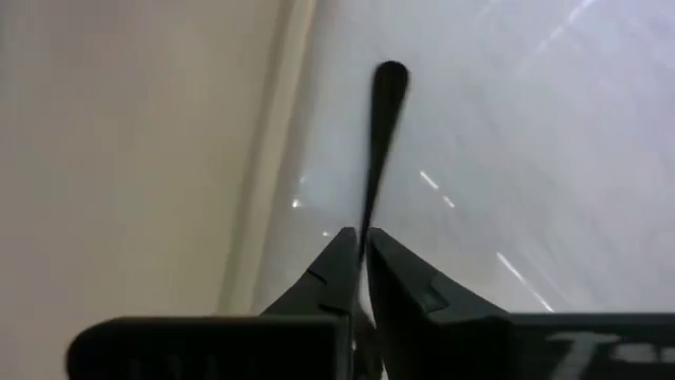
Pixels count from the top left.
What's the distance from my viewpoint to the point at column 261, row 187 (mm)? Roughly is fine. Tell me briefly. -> I'd estimate 183 mm.
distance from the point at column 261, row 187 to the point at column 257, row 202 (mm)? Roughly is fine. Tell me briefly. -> Just about 8 mm.
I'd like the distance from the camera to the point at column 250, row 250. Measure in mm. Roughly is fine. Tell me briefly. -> I'd say 182 mm.
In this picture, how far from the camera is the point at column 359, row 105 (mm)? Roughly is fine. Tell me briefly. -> That's 182 mm.
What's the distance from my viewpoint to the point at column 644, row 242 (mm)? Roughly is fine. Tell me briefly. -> It's about 170 mm away.
